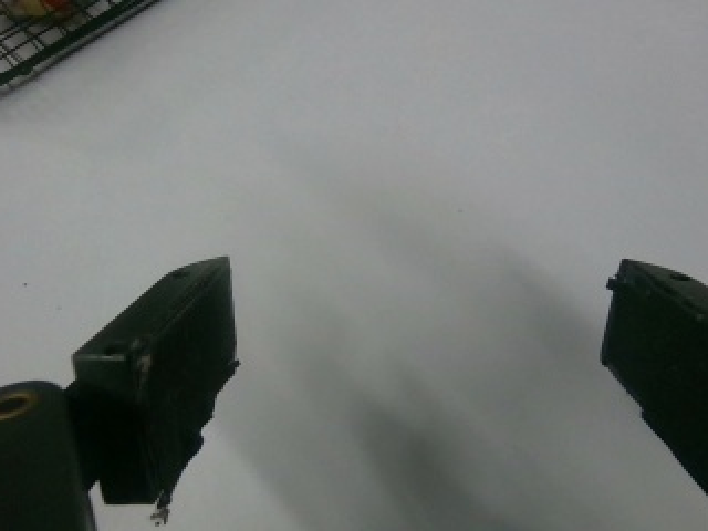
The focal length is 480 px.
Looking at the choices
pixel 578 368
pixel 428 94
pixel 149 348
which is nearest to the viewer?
pixel 149 348

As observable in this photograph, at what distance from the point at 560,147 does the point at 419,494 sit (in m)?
0.142

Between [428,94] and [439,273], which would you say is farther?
[428,94]

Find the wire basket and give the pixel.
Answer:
(3, 43)

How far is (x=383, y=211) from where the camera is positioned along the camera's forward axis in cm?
18.1

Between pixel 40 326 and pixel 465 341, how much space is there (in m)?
0.144

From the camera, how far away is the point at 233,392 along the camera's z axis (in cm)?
15.3

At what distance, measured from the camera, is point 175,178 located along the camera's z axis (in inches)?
7.65

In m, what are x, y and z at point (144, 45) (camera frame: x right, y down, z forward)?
(-0.100, -0.105, 0.232)

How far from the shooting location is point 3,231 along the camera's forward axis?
0.187 meters

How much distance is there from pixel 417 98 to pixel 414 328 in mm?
105

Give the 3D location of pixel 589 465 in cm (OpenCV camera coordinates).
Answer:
(6.9, 5.8, 13.7)

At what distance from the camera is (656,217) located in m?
0.173

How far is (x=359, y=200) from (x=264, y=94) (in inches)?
2.82

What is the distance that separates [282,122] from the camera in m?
0.205

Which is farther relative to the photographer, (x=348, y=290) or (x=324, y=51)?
(x=324, y=51)

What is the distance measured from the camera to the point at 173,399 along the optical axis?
0.237 ft

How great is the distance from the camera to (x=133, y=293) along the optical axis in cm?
17.1
